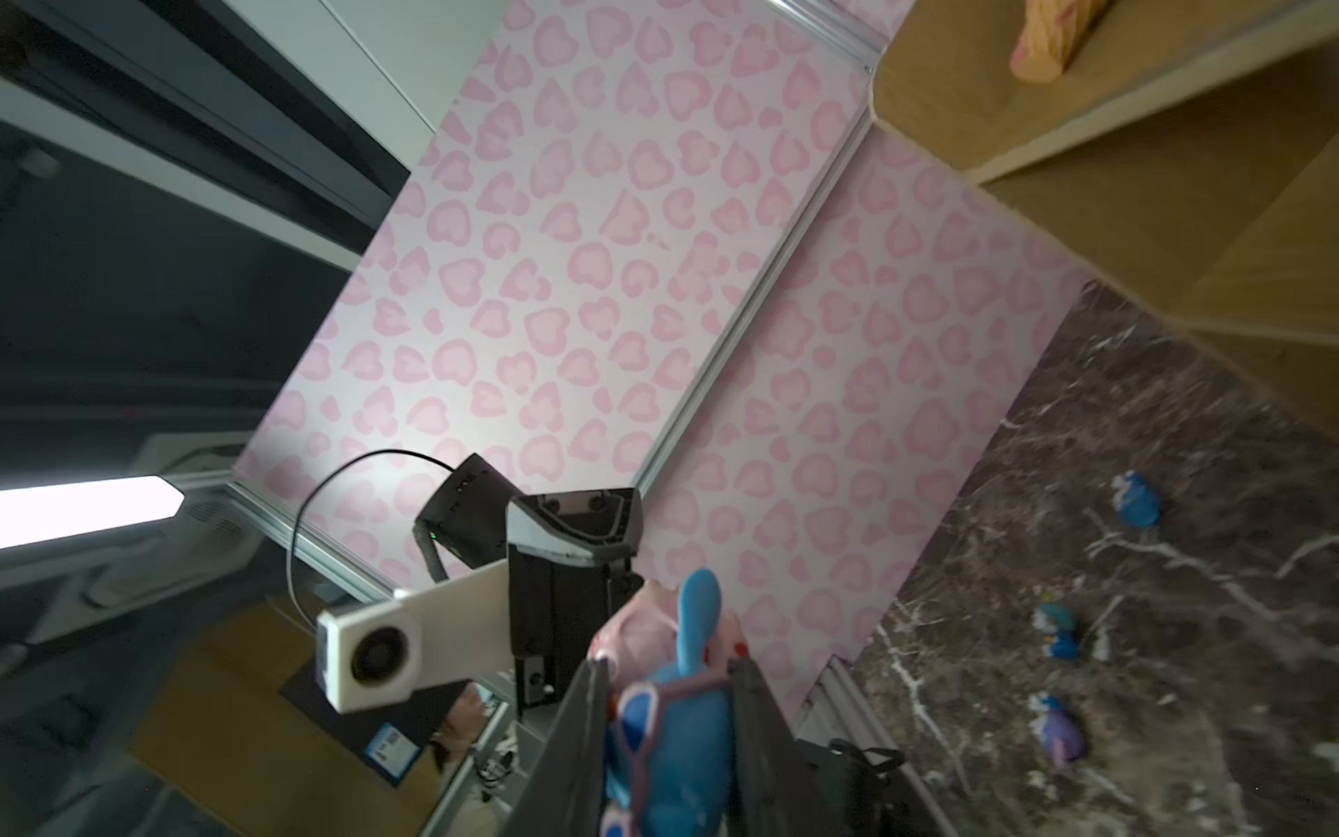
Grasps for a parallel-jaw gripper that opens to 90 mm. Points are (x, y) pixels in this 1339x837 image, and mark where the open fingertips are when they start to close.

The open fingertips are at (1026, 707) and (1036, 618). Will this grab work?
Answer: No

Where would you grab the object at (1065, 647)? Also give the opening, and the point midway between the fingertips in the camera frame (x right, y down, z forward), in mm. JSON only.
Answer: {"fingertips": [[1040, 638], [1089, 636]], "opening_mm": 44, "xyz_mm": [353, 179, 413]}

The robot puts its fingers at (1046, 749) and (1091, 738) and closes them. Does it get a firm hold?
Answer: Yes

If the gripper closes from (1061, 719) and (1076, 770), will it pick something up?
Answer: No

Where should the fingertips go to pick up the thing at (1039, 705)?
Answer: [[1029, 736], [1106, 725]]

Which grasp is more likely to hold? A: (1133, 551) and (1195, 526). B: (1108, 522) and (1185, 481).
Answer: B

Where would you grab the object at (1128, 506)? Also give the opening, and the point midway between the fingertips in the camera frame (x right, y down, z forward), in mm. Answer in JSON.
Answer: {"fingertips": [[1119, 516], [1175, 490]], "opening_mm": 45, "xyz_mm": [425, 69, 412]}

